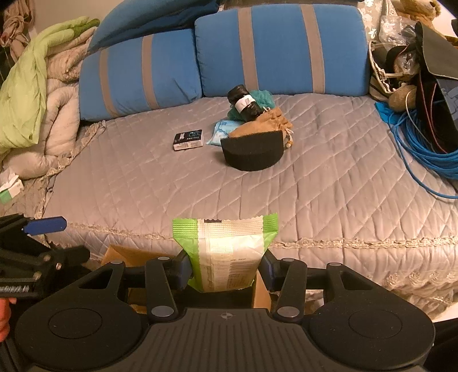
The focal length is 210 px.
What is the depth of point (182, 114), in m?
0.631
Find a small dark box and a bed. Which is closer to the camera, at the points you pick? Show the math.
Small dark box: at (188, 139), depth ≈ 48.2 cm
Bed: at (142, 183), depth ≈ 43.5 cm
Compare the depths: 43.5 < 48.2
Closer to the camera: bed
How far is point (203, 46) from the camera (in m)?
0.578
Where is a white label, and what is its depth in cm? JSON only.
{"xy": [245, 103], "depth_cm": 41.8}
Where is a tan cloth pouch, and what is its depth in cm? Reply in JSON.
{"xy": [263, 122], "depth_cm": 42.6}
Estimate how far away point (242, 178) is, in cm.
38.0
